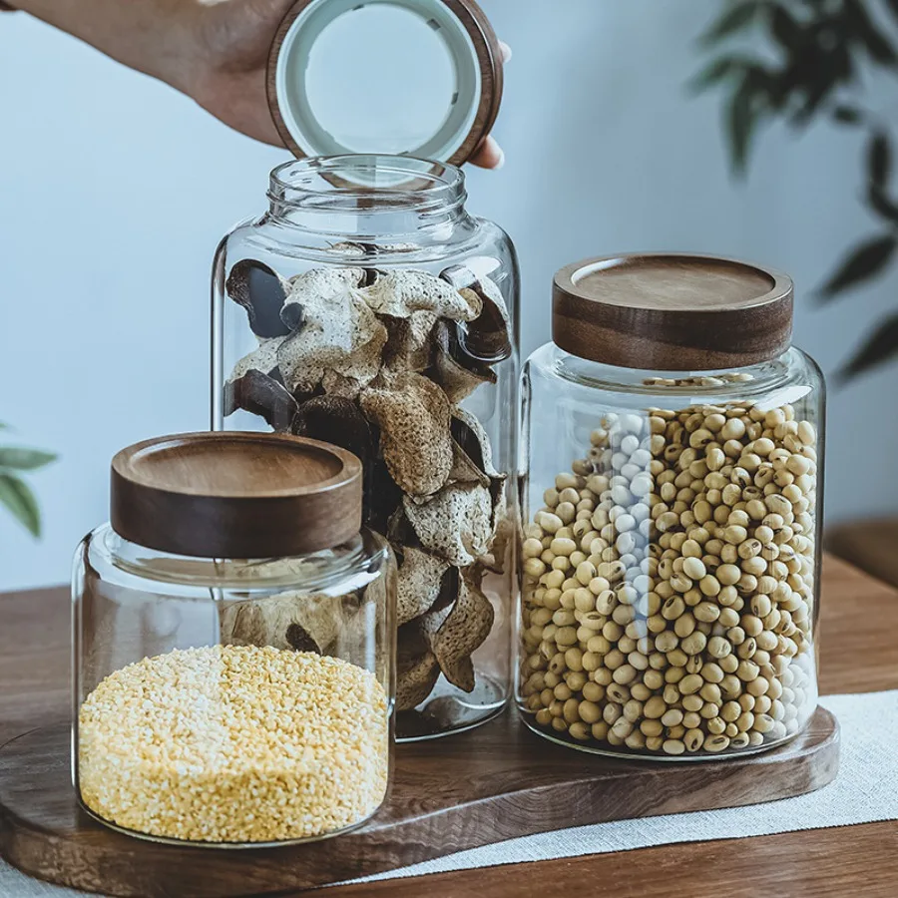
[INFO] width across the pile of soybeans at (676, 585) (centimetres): 10.9
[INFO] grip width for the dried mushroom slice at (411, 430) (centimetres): 2.6
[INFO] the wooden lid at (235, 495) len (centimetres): 8.2
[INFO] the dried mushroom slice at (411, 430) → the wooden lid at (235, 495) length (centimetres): 9.8
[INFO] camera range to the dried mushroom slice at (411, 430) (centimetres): 77.6
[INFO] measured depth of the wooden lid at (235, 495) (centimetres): 69.7
